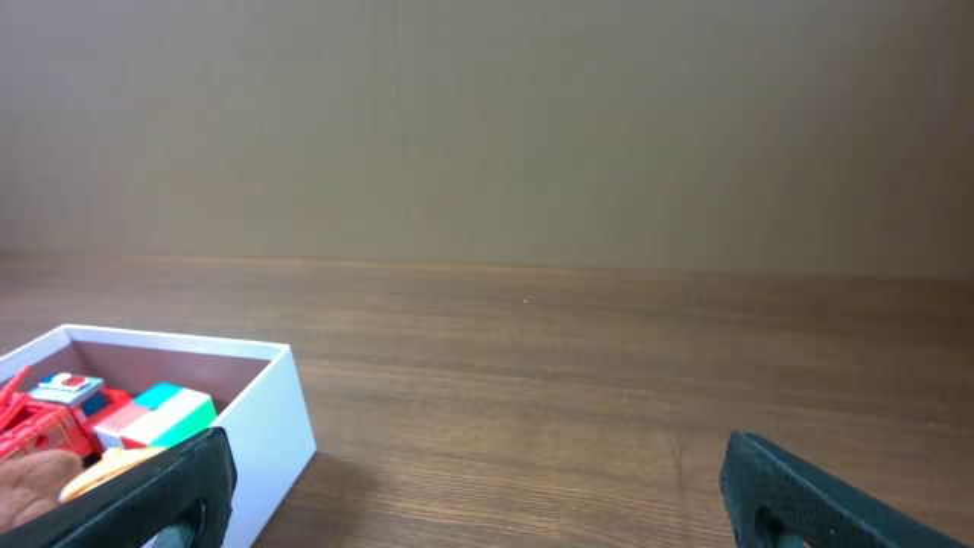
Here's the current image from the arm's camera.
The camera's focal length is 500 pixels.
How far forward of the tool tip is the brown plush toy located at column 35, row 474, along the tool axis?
Approx. 10.9 cm.
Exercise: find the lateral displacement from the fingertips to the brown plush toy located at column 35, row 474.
22.5 cm left, roughly.
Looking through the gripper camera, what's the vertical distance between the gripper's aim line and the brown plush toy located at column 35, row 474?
Should be 12.3 cm down.
